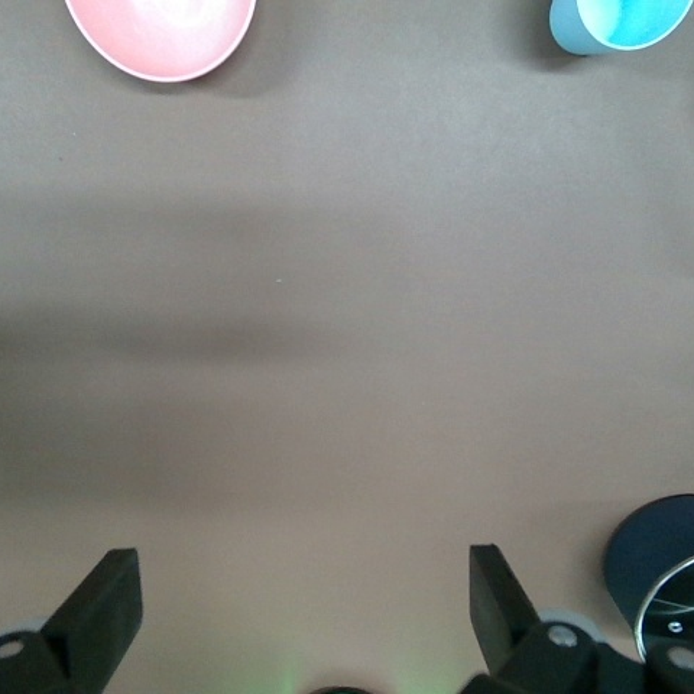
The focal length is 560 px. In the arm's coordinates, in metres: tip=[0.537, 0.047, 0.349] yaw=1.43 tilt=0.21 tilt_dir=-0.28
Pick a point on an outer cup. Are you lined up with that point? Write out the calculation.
Outer cup: pixel (628, 29)
Going straight down, the gripper lands at: (339, 291)
Gap right in the picture ≈ 0.216 m
Gap up in the picture ≈ 0.202 m
Picture right, in the arm's axes = (cos(yaw), sin(yaw)) = (cos(1.43), sin(1.43)) = (0.140, 0.990)
Picture up, in the arm's axes = (-sin(yaw), cos(yaw)) = (-0.990, 0.140)
Move = gap right * picture right + gap up * picture up = 0.216 * (0.140, 0.990) + 0.202 * (-0.990, 0.140) = (-0.170, 0.242) m
New position = tip + move = (0.537, 0.047) + (-0.170, 0.242) = (0.367, 0.289) m
Length of the move = sqrt((-0.170)^2 + 0.242^2) = 0.296 m
Lined up (within 0.02 m)? 0.296 >= 0.02, so no
